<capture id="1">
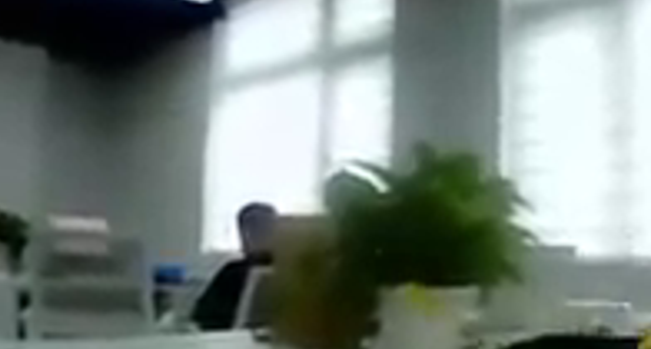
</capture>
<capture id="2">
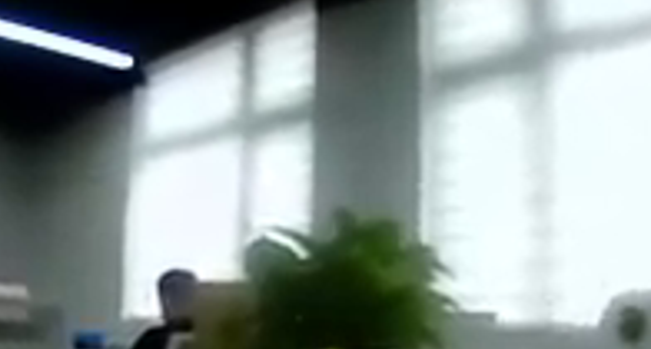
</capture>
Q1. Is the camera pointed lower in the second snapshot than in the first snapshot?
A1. no

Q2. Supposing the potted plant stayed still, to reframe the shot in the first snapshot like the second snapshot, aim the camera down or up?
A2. up

